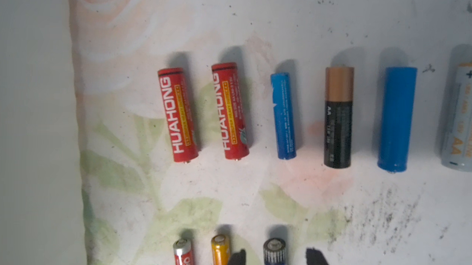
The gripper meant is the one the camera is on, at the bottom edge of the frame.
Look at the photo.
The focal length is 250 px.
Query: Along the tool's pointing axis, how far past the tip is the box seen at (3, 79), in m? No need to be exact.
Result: Approx. 0.04 m.
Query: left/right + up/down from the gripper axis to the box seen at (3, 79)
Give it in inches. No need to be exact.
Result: Move the gripper 4 in left and 2 in up.
